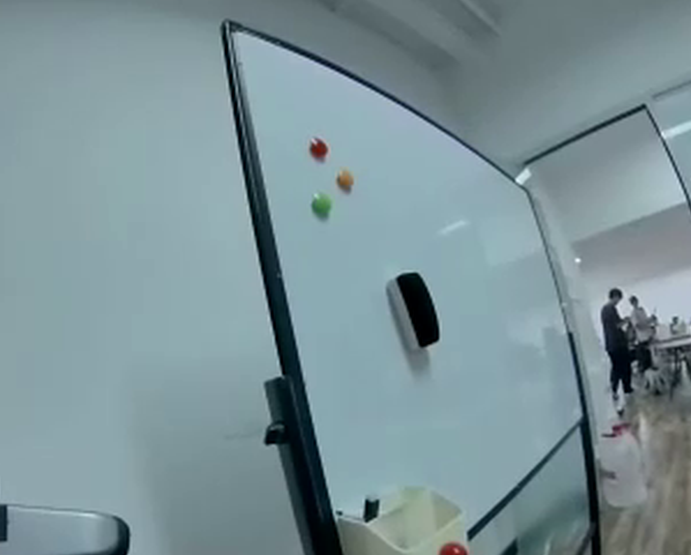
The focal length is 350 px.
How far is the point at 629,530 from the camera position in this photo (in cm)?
125.0

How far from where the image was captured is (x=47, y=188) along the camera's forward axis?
2.656 ft

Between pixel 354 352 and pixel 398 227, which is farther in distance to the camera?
pixel 398 227

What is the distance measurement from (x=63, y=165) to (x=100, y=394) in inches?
25.64

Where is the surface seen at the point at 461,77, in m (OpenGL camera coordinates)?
(0.835, 1.532, -2.563)

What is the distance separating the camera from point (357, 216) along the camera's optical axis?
559 millimetres

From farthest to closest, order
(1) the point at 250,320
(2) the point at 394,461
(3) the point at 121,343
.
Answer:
(1) the point at 250,320
(3) the point at 121,343
(2) the point at 394,461

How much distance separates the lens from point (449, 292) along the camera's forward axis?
0.668 m

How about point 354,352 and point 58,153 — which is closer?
point 354,352

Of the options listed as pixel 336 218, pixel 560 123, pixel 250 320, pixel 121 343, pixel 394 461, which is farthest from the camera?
pixel 560 123

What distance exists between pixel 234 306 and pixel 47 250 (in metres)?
0.528

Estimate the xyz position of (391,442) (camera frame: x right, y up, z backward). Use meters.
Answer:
(0.065, -0.222, -0.436)

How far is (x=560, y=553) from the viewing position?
126.8 centimetres

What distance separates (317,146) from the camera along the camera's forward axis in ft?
1.805

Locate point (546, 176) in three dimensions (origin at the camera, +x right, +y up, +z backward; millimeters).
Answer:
(1302, 722, -2209)

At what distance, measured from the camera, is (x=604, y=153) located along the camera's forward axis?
1945mm

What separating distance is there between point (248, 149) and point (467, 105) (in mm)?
2548

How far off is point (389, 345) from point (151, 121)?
109.9 cm

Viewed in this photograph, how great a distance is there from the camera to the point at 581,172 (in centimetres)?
205.7

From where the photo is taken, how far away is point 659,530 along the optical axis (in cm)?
113.9

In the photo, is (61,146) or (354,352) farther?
(61,146)

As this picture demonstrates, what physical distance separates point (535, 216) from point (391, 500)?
50.25 inches

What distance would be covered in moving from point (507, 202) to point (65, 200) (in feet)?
4.227
